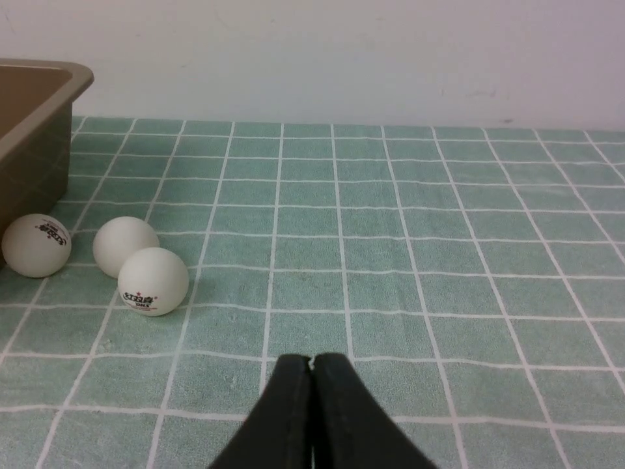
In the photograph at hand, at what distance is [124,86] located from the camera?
1.874 feet

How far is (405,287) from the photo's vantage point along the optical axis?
38.3 cm

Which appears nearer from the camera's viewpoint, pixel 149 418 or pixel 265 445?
pixel 265 445

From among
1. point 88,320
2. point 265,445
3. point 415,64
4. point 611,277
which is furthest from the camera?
point 415,64

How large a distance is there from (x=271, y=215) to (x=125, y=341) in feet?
0.51

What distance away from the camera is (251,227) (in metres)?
0.43

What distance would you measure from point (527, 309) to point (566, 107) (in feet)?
0.98

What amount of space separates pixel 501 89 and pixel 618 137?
0.402 feet

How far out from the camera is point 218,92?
1.890 ft

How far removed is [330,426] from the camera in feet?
0.30

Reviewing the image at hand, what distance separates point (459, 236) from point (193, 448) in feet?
0.81

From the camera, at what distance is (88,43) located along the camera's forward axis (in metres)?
0.55

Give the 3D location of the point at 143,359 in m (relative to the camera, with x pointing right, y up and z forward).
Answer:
(-0.093, -0.069, 0.323)

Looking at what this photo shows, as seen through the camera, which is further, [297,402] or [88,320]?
[88,320]

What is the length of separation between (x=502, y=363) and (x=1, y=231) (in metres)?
0.31

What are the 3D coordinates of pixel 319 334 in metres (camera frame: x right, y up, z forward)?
(0.004, -0.058, 0.344)

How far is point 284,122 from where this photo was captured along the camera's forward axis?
1.949ft

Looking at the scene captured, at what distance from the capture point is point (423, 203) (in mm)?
471

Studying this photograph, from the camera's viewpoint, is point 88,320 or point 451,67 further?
point 451,67

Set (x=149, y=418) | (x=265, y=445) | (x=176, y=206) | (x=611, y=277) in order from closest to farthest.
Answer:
1. (x=265, y=445)
2. (x=149, y=418)
3. (x=611, y=277)
4. (x=176, y=206)

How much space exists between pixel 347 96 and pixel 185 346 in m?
0.34

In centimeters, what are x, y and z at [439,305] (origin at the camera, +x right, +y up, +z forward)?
(7.9, -4.4, 36.9)

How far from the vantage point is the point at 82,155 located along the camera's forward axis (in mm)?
519
